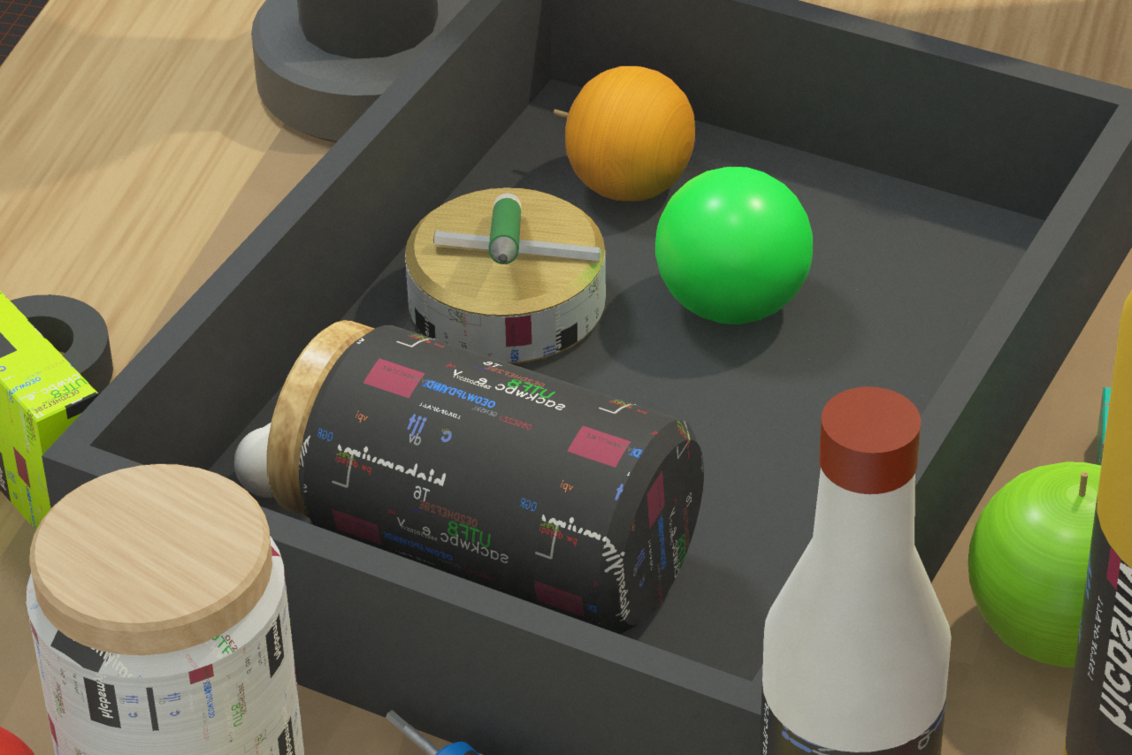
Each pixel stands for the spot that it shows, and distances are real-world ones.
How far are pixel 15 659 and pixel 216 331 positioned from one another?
0.500 feet

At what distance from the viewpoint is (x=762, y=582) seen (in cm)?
119.9

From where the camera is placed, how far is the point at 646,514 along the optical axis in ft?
3.730

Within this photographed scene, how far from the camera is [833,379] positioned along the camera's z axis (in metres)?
1.288

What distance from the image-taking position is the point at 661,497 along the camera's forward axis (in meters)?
1.146

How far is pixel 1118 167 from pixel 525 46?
28.9 centimetres

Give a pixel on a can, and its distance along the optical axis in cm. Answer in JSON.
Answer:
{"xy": [513, 294], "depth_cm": 127.9}

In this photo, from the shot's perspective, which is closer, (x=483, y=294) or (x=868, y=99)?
(x=483, y=294)

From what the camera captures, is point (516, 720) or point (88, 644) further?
point (516, 720)

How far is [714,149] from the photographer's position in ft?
4.626

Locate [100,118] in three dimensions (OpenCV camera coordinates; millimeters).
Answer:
(-219, -122, 1445)

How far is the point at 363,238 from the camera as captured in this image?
1320 millimetres

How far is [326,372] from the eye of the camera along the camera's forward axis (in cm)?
117.7

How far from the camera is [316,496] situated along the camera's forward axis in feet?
3.852

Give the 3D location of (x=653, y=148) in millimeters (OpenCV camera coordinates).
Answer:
(38, -100, 1343)

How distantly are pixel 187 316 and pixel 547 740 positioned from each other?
0.234m

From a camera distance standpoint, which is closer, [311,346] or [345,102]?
[311,346]

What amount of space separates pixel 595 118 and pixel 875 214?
0.441ft
